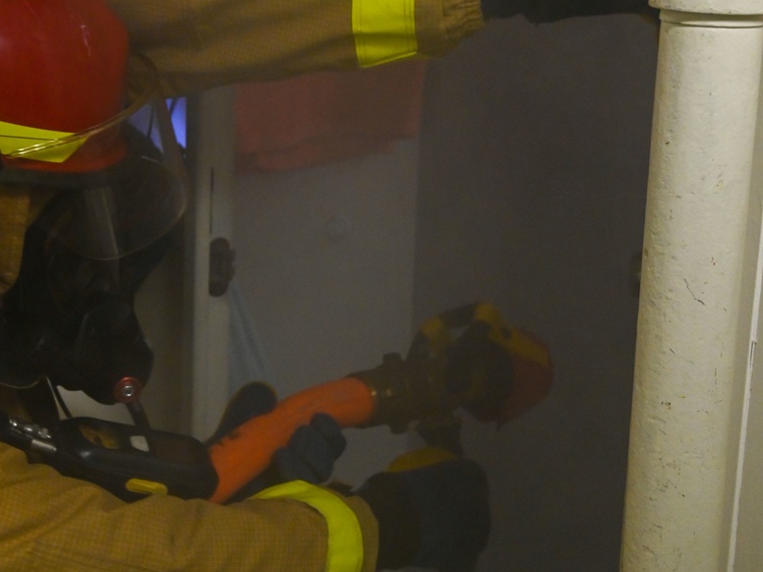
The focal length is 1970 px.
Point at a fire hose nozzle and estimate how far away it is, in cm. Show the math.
Location: (460, 371)
Edges: (370, 391), (548, 353)
Size in the image = √((548 - 370)² + (391 - 353)²) = 182 px
Actual size ≈ 19.2 cm
Distance from the camera = focal length × actual size / size in the image = 1970 × 19.2 / 182 = 207.8 cm
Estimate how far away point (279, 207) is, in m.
2.374
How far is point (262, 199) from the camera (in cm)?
235.5
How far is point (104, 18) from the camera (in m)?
1.797
